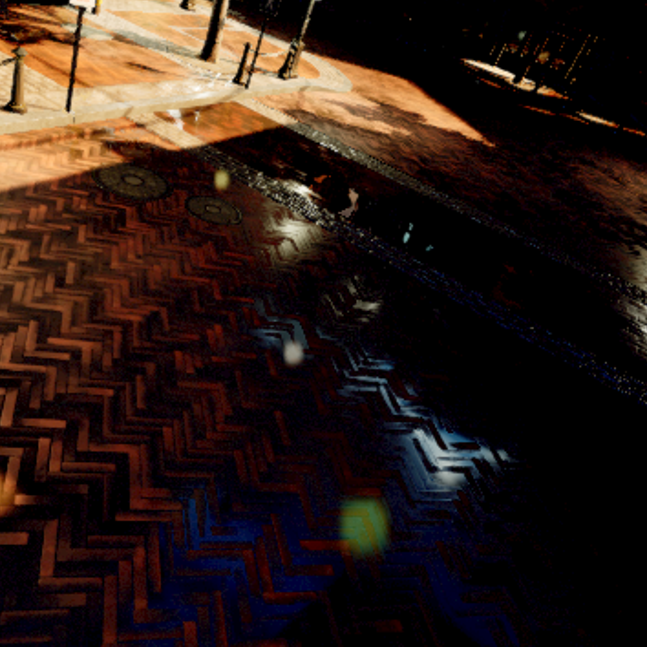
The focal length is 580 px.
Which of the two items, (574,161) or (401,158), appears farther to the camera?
(574,161)

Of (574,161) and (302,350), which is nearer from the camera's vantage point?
(302,350)

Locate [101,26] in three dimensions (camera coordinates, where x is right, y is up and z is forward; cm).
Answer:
(-512, 686, 1228)

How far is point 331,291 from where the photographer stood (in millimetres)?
6770

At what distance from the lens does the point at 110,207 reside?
651cm

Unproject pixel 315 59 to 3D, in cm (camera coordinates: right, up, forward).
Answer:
(-28, 814, 1721)

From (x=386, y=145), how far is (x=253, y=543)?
32.6 ft

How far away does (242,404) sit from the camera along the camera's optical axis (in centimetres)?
486

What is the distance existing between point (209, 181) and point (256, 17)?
15.7m

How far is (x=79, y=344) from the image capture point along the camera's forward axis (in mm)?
4678

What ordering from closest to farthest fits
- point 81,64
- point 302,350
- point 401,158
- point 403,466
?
point 403,466 → point 302,350 → point 81,64 → point 401,158

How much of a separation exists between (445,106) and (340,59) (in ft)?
12.9

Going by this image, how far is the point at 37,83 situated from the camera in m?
8.34

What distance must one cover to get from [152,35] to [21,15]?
9.98 feet

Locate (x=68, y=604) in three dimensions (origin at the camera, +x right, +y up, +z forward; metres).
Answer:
(-1.40, -1.50, 3.22)

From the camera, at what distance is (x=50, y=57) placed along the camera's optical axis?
952cm

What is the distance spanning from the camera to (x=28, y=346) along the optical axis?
4.46 m

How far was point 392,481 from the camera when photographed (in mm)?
4837

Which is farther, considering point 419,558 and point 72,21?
point 72,21

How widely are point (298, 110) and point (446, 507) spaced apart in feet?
31.6

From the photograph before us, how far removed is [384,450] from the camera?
508cm

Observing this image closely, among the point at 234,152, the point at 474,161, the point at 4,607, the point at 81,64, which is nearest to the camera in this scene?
the point at 4,607

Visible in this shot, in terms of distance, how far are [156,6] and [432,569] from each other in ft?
55.4
